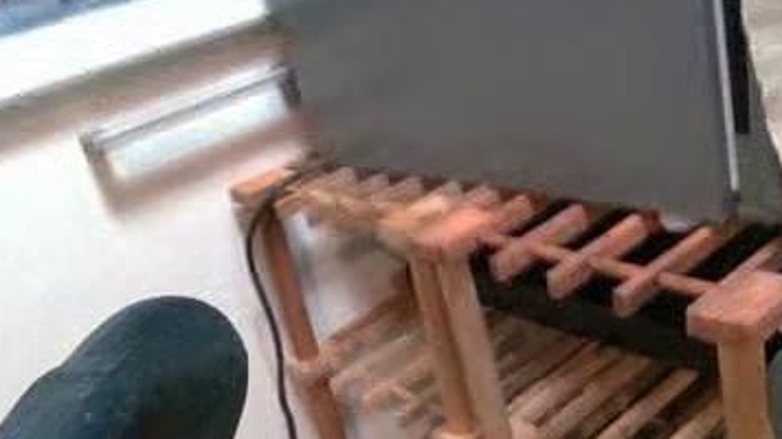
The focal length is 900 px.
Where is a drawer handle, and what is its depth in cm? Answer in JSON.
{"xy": [97, 141], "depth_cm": 68.9}
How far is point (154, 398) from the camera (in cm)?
7.9
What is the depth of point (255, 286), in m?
0.803
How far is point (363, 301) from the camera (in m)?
0.871
